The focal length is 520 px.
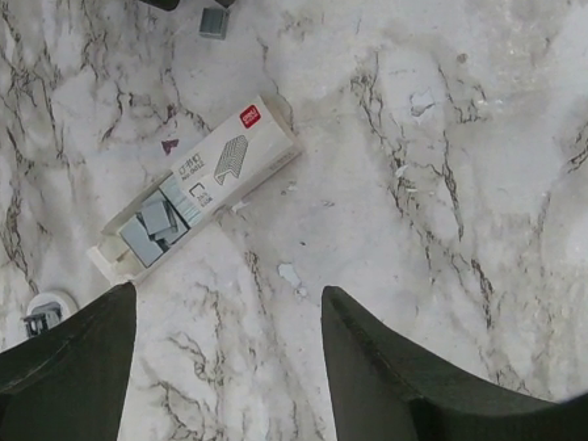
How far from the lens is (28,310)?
269 mm

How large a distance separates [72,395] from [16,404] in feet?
0.078

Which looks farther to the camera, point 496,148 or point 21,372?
point 496,148

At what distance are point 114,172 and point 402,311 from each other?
0.517ft

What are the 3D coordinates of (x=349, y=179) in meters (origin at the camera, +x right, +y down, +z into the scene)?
(0.025, -0.019, 0.240)

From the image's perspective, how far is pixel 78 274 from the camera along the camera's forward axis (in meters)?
0.265

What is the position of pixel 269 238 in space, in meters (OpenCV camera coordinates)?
(-0.012, 0.008, 0.246)

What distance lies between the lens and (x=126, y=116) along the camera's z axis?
0.258 metres

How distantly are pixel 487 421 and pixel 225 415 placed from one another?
227 millimetres

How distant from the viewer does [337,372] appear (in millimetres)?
121

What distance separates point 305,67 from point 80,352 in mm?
180

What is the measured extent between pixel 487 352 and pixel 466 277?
1.34 inches

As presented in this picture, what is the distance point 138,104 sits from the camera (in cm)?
25.7

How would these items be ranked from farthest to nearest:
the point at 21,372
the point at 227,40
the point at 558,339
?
the point at 227,40
the point at 558,339
the point at 21,372

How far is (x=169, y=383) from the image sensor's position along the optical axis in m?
0.257

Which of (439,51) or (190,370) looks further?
(190,370)

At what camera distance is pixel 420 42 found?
0.765 ft

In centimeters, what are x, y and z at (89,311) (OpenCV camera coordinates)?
(-4.8, 2.1, 11.6)

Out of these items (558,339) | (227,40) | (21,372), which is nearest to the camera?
(21,372)

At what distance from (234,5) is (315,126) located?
0.071 metres

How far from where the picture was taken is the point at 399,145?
0.773ft

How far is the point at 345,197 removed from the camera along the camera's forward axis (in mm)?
240
